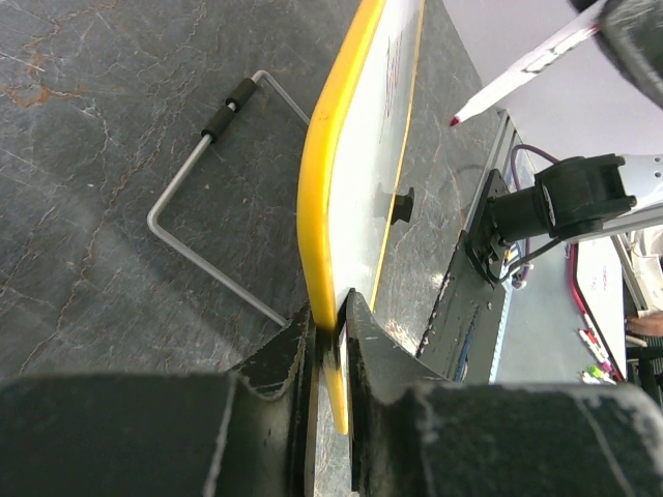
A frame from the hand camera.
(1) What distance is pixel [510, 335] from the camera at? A rough figure will do.
Solution: about 20 inches
(2) Estimate the true distance between pixel [46, 290] and pixel [510, 335]. A rough figure will do.
Solution: about 19 inches
(3) How far away from the viewer does pixel [46, 290] sit? A rough figure will do.
Solution: about 7 inches
(4) How far is pixel [554, 55] from where the picture was taken? A rough figure will do.
Solution: about 7 inches
